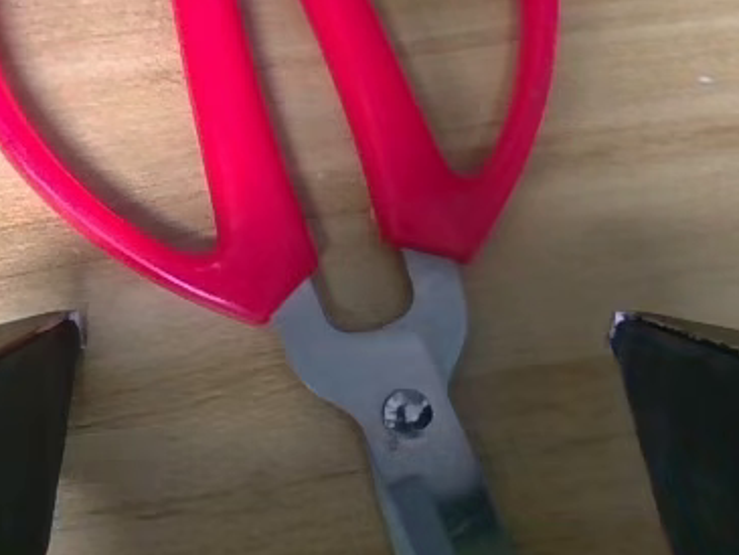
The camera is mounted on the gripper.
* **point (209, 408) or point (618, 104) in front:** point (209, 408)
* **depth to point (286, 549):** 10.2 centimeters
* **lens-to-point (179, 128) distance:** 11.4 centimeters
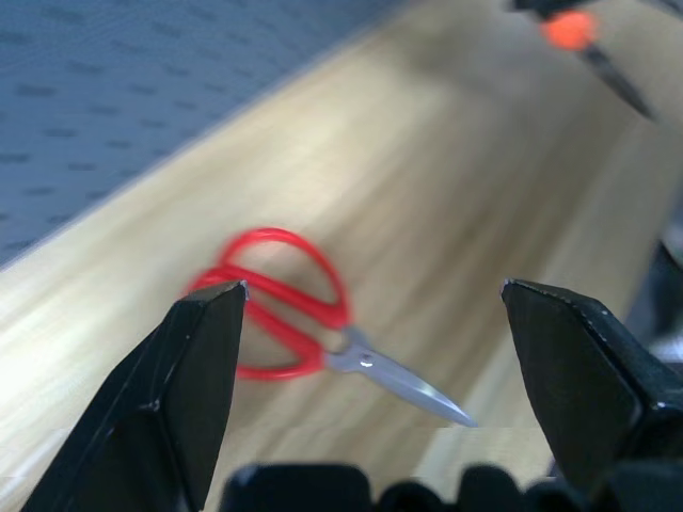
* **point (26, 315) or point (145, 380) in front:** point (145, 380)
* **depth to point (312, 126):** 30.6 centimeters
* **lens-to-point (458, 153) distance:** 31.0 centimeters
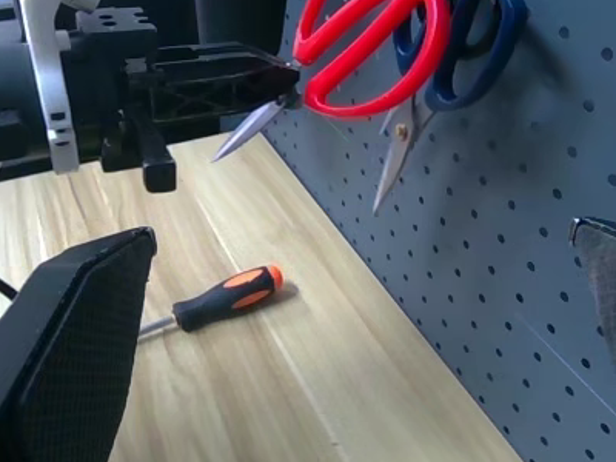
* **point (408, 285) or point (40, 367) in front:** point (40, 367)
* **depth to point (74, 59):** 24.8 centimeters
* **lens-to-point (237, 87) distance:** 28.3 centimeters
